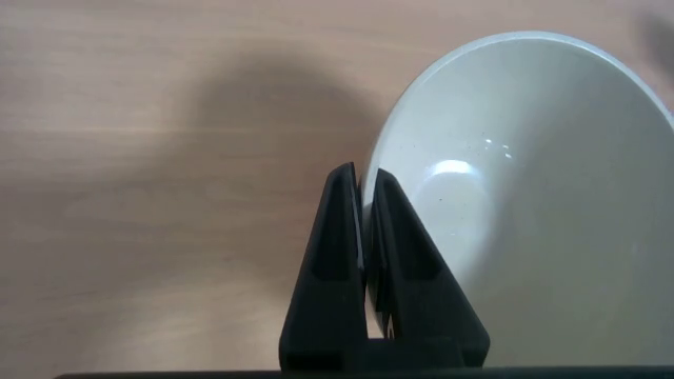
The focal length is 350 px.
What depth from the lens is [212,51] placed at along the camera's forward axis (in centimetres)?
21.9

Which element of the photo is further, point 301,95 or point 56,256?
point 301,95

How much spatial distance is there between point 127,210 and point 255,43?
13.3cm

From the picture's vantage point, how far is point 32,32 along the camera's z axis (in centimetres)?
18.6

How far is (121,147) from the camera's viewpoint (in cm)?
18.5

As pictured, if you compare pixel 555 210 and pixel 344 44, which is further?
pixel 344 44

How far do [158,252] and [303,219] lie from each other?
7.9 cm

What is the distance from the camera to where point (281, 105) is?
0.224 m

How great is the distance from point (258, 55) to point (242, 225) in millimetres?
116

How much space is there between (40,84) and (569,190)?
0.934 feet

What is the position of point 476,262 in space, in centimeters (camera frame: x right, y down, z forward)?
(7.8, 3.8, 19.3)

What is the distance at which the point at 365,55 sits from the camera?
0.259 metres

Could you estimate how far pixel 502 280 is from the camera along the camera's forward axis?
0.625 feet

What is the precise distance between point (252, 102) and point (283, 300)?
0.403ft

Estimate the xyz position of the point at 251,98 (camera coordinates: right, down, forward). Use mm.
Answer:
(-55, -61, 219)

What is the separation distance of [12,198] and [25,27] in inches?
3.81

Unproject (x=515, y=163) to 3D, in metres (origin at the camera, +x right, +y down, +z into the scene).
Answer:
(0.098, -0.017, 0.187)

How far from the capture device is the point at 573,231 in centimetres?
18.1

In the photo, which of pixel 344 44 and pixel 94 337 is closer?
pixel 94 337

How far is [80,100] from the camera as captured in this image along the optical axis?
0.604 feet

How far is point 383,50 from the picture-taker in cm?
26.6
